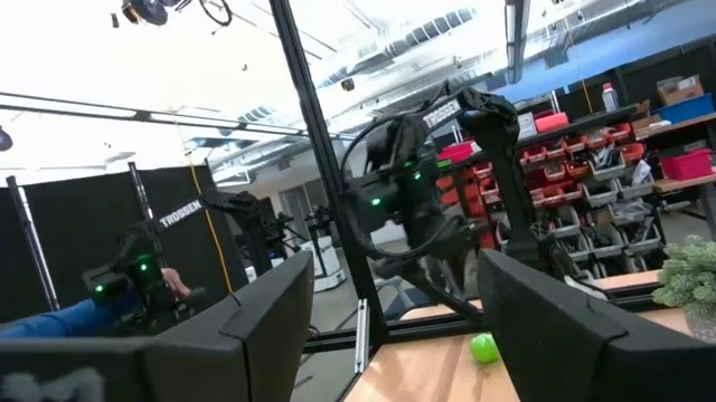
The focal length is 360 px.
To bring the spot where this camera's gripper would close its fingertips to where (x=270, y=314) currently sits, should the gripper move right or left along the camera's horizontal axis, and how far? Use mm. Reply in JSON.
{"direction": "left", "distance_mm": 28}

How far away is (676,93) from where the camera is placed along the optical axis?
131.70 inches

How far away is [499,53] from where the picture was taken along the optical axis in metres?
4.201

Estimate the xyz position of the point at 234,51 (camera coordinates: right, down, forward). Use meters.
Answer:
(-1.207, -1.467, 3.496)

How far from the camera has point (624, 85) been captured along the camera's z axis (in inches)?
140.57

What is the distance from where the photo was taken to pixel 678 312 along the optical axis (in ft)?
1.810

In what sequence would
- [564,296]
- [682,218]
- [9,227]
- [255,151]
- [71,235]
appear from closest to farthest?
[564,296], [9,227], [71,235], [682,218], [255,151]

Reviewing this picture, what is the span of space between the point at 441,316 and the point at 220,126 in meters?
4.090

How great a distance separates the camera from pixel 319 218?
187.50 inches

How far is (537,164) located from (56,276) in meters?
2.591

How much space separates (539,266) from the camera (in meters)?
0.622

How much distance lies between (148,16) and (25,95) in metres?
1.548

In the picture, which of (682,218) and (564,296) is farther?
(682,218)

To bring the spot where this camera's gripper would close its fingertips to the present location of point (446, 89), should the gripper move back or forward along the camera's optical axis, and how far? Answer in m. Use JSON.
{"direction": "forward", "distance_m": 0.478}

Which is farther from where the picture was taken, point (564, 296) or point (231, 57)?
point (231, 57)

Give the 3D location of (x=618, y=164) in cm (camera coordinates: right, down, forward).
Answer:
(135.1, -20.1, 187.6)

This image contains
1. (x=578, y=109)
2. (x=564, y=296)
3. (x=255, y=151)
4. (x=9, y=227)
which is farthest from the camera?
(x=255, y=151)

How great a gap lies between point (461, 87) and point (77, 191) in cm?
219.9

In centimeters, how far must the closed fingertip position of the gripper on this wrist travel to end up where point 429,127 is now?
47.2

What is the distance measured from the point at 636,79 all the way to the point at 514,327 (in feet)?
14.930

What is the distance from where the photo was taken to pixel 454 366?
1.970 feet

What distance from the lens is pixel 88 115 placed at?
3.301 metres

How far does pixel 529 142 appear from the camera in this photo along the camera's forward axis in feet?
6.635

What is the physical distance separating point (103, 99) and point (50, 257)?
221.2 centimetres

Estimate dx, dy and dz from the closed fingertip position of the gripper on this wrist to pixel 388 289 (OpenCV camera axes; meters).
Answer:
(0.176, 0.526, 2.170)

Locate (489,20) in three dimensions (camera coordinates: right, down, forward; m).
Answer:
(1.371, -1.922, 3.790)

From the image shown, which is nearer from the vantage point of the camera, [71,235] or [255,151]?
[71,235]
